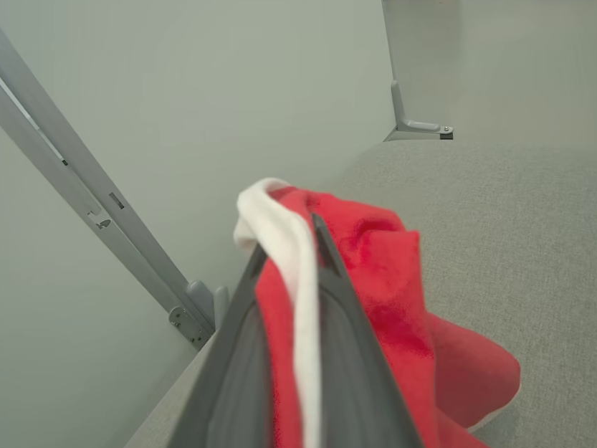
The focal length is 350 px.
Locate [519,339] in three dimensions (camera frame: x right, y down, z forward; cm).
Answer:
(22.4, 11.6, 36.3)

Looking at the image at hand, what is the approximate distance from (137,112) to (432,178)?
50.3 cm

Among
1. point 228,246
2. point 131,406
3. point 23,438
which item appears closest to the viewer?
point 23,438

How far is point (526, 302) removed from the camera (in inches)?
15.41

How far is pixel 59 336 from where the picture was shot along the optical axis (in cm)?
50.3

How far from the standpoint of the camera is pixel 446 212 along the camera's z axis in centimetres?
52.5

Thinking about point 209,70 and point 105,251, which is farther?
point 209,70

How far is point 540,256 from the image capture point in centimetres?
43.0

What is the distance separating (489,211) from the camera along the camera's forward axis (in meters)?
0.505

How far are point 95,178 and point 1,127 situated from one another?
136mm

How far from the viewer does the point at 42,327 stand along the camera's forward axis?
48.3cm

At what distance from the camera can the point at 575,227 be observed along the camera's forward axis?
44.5cm

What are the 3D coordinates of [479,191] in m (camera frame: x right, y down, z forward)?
(0.277, -0.050, 0.543)

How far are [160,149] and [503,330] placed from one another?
56.1 centimetres

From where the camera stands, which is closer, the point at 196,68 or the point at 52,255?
the point at 52,255

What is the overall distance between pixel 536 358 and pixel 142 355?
22.94 inches

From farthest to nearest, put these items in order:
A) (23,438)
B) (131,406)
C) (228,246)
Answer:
(228,246), (131,406), (23,438)

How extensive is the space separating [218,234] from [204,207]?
0.068 m

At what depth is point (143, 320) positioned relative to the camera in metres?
0.611

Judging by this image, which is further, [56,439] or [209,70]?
[209,70]

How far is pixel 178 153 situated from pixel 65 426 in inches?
18.64

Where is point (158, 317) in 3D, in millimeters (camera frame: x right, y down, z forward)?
(-254, 169, 634)

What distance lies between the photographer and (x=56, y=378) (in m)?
0.506
